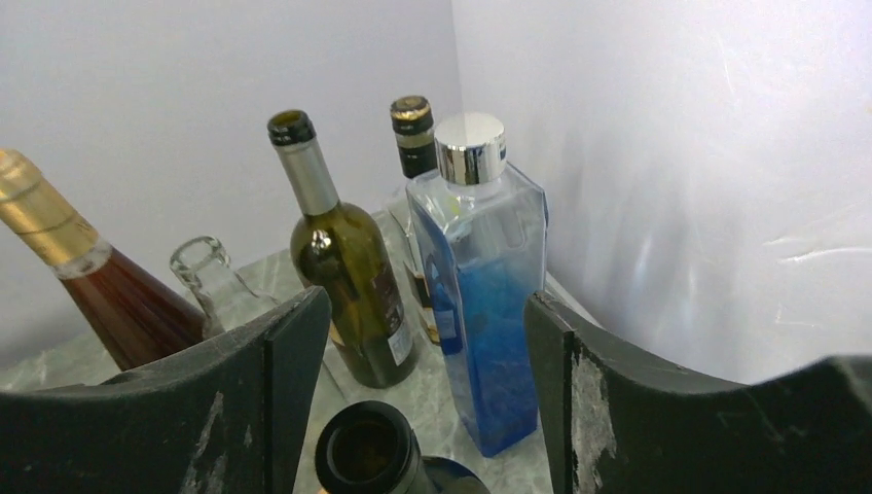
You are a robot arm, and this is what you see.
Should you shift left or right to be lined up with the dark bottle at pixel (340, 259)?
For the dark bottle at pixel (340, 259), it's left.

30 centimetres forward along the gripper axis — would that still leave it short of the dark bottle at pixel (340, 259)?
no

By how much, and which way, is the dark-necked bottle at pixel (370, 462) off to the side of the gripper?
My estimate is 0.017 metres to the left.

